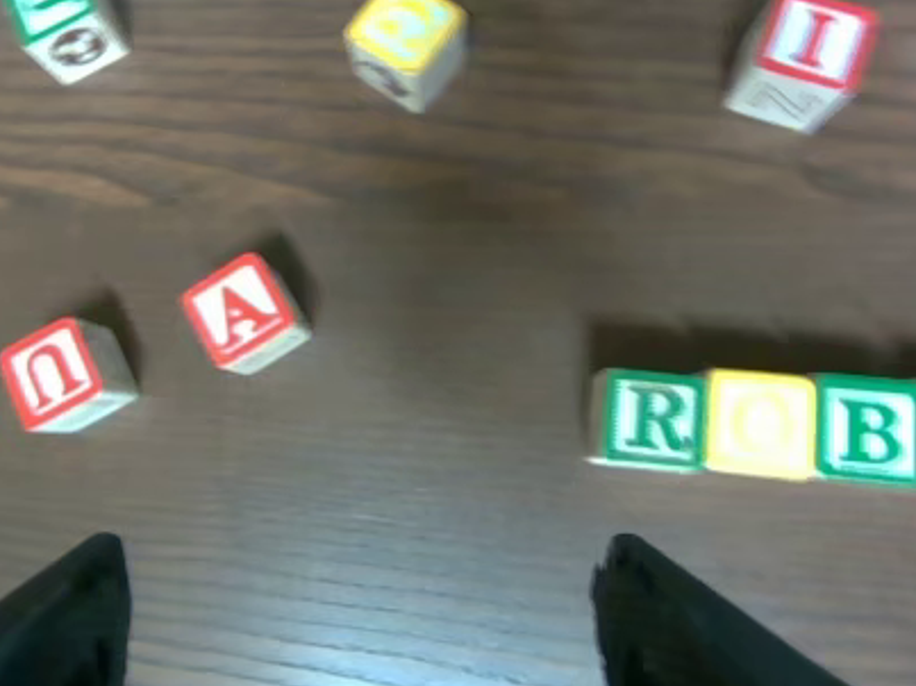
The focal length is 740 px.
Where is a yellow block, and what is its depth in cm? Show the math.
Pixel: (758, 403)
Edge pixels: (708, 423), (814, 427)
Size in pixels = sqrt((814 - 708)^2 + (427 - 423)^2) = 106 px
Real size: about 3.0 cm
Distance from the camera = focal length * real size / size in pixels = 740 * 3.0 / 106 = 20.9 cm
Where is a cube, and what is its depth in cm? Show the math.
Pixel: (405, 30)
Edge pixels: (362, 9), (454, 73)
Size in pixels = sqrt((454 - 362)^2 + (73 - 9)^2) = 112 px
Real size: about 4.1 cm
Distance from the camera = focal length * real size / size in pixels = 740 * 4.1 / 112 = 27.1 cm
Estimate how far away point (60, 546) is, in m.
0.273
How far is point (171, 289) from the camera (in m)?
0.284
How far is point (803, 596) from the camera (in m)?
0.236
